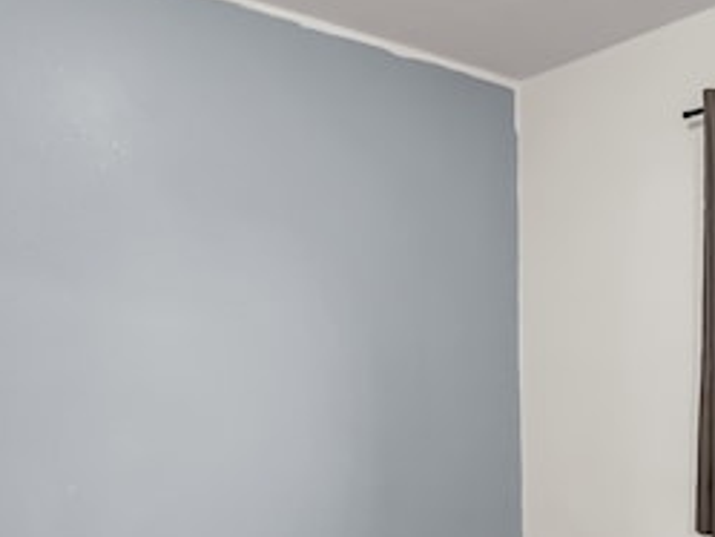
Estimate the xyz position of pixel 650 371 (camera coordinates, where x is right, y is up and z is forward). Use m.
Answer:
(1.16, -0.41, 2.91)

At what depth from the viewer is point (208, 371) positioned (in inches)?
106

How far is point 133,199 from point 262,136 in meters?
0.52

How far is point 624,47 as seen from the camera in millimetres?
3107

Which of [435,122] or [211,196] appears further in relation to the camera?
[435,122]

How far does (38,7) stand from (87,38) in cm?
15

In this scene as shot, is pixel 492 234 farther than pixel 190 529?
Yes

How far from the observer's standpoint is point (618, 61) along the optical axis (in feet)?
10.3

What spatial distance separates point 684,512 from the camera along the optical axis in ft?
8.93

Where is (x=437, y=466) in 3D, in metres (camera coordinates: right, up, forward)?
(0.35, -0.84, 3.18)

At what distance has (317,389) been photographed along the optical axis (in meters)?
2.92

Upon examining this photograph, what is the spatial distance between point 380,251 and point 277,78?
2.41ft

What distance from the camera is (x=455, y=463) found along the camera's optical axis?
3.23 m

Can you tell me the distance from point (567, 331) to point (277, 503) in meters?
1.42

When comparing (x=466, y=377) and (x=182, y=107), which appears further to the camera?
(x=466, y=377)

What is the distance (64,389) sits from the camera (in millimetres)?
2449

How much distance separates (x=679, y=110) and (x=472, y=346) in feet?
4.13

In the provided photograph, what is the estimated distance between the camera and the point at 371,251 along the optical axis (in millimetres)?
3103

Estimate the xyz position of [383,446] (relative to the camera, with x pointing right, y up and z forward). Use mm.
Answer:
(118, -719, 3049)

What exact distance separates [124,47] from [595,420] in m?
2.22

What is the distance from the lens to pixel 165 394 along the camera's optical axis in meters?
2.61
